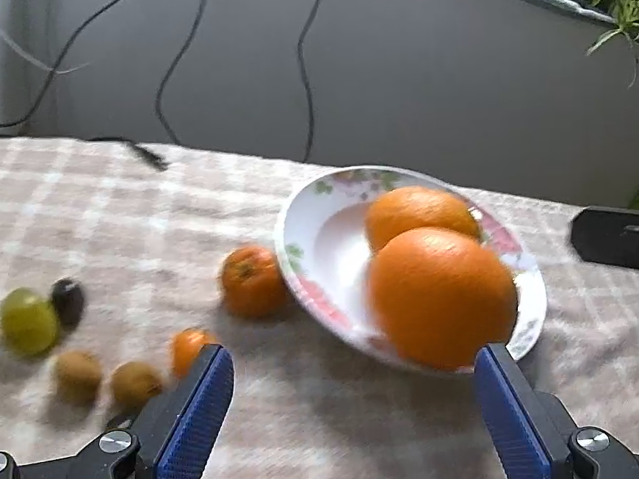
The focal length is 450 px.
If the robot finishes with the small mandarin at (253, 291) and moves on to the dark grape at (70, 300), is its sideways motion in the image to the right or left?
Answer:
left
To slide the green grape at (27, 320) toward the small mandarin at (253, 291), which way should I push it, left or right, from the camera's view?
Answer:
right
Would the dark grape at (70, 300) survive a crop that discards the left half of the image?
Answer:
no
Hooking the green grape at (27, 320) and towing it leftward across the picture would take it which way, away from the centre or toward the centre?
Answer:
away from the centre
